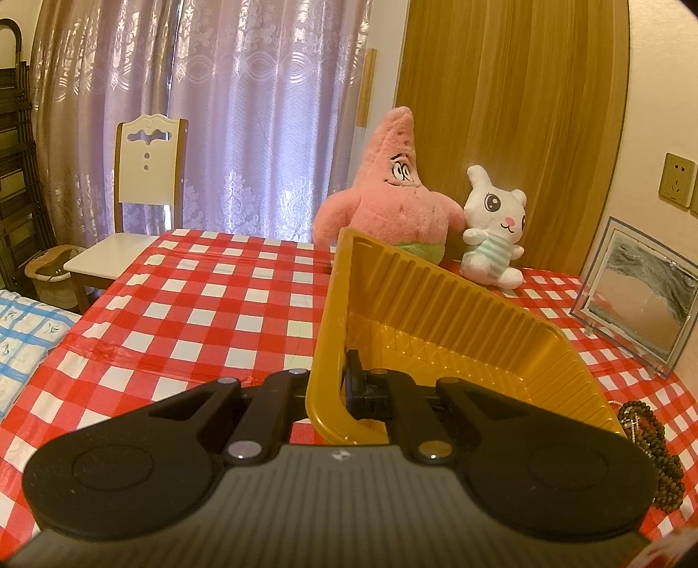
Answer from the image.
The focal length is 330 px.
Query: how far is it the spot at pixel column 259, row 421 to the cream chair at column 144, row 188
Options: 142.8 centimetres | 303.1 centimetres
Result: 142.8 centimetres
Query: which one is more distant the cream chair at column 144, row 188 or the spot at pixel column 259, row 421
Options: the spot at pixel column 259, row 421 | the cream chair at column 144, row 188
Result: the cream chair at column 144, row 188
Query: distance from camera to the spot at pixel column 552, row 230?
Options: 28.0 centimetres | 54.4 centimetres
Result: 54.4 centimetres
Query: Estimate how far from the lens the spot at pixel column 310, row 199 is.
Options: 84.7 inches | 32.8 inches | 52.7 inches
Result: 52.7 inches
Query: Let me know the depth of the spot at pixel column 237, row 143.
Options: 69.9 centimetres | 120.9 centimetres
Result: 120.9 centimetres
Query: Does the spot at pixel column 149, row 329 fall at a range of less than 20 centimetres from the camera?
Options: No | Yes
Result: No
